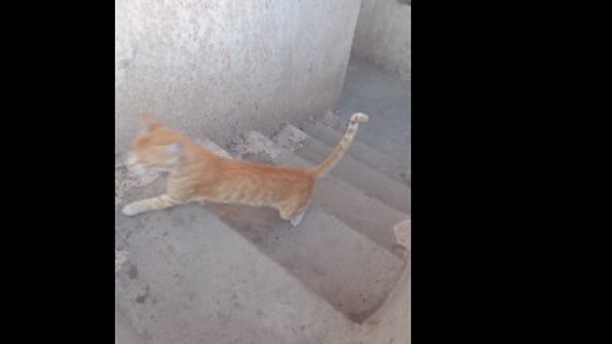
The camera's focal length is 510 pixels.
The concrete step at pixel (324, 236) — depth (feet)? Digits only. 4.3
